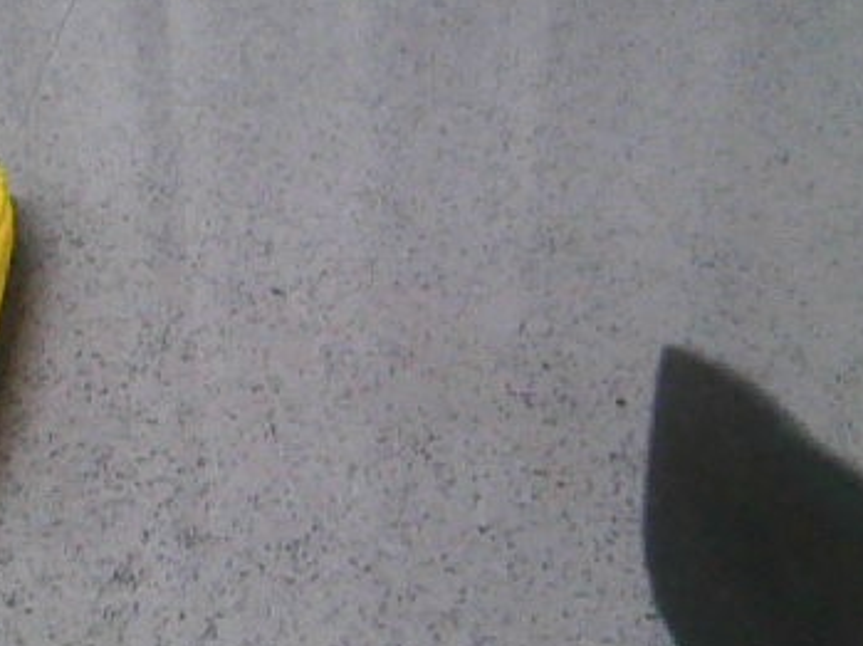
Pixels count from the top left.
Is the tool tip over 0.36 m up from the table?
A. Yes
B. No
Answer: B.
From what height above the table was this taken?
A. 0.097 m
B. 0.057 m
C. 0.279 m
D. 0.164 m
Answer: C.
